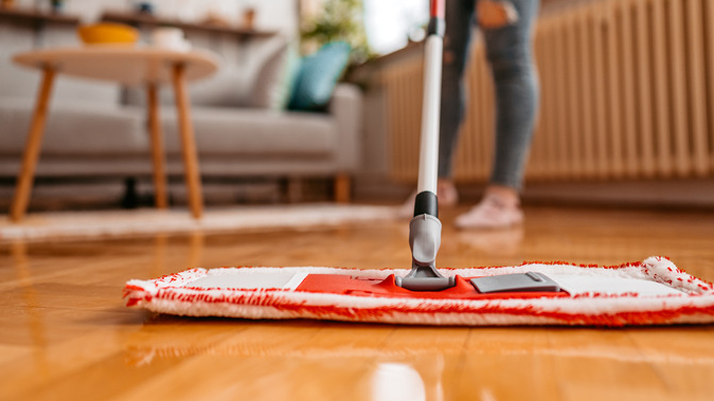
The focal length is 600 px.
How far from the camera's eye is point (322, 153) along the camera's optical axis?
104 inches

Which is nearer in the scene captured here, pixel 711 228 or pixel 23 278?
pixel 23 278

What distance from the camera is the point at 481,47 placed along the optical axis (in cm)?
269

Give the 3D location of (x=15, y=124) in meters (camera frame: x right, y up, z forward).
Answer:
(-1.15, 0.26, 1.99)

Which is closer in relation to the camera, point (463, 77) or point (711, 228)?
point (711, 228)

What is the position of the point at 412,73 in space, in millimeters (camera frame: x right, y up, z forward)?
(288, 661, 3134)

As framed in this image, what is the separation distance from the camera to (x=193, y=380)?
1.09 ft

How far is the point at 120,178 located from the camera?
238cm

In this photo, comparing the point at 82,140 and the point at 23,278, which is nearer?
the point at 23,278

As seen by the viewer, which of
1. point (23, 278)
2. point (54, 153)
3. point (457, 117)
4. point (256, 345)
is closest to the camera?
point (256, 345)

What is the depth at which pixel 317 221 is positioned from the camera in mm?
1615

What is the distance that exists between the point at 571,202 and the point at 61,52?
2.00m

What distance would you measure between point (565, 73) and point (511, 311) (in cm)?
214

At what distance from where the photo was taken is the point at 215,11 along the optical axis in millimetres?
3723

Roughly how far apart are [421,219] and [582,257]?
0.42m

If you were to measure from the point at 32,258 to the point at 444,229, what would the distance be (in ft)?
2.73

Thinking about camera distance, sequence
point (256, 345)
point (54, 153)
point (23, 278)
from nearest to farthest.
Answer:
point (256, 345)
point (23, 278)
point (54, 153)

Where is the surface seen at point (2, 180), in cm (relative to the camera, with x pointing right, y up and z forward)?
(-129, 7, 214)

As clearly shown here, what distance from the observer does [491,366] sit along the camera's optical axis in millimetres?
355

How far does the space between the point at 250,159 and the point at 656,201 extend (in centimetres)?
157

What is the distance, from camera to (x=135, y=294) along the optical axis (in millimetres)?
459

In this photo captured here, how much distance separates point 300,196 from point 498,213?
1737mm

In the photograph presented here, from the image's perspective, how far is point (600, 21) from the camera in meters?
2.20
